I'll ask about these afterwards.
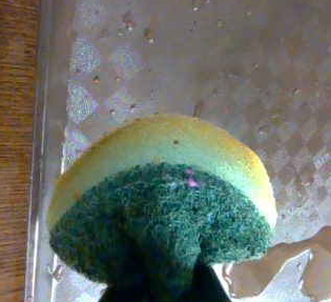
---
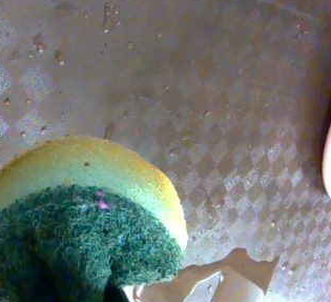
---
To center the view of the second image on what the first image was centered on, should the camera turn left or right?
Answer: Left
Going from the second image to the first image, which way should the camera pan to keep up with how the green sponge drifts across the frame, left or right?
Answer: Right
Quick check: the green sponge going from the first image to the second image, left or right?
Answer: Left
